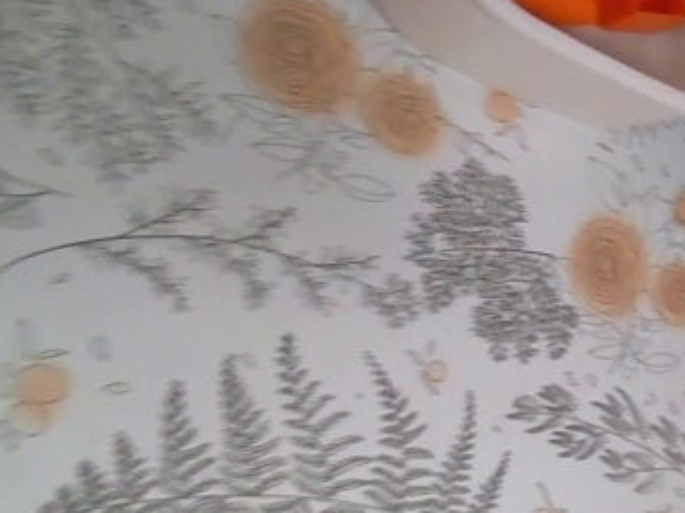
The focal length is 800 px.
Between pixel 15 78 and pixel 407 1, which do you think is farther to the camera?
pixel 407 1

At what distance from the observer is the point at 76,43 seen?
0.24 m

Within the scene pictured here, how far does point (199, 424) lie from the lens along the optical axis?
0.796 ft

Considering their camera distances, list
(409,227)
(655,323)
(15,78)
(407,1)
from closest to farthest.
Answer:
(15,78), (407,1), (409,227), (655,323)

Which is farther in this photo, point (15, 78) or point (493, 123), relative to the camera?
point (493, 123)

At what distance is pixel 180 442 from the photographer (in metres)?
0.24

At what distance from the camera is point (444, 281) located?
282mm

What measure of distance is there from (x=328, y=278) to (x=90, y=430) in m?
0.09

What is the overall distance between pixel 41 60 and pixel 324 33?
87 millimetres

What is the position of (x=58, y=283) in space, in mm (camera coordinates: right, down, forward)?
(-78, 8, 232)

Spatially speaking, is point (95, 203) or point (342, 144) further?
point (342, 144)

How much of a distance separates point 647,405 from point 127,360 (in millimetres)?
206

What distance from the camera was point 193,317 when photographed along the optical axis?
24.6 centimetres

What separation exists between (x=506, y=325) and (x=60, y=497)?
0.521 ft

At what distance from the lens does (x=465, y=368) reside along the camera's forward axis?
28.2 cm

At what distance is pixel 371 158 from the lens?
275 mm

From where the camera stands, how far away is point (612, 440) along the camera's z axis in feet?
1.01

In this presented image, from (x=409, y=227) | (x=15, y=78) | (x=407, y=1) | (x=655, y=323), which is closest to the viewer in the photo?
(x=15, y=78)

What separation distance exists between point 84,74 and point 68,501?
0.12 metres

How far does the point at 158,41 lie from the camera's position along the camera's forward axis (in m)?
0.25

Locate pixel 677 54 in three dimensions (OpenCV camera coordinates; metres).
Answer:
(0.133, -0.081, 0.310)

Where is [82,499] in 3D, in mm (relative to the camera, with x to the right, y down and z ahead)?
(-72, 68, 228)

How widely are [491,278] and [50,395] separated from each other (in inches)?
5.99
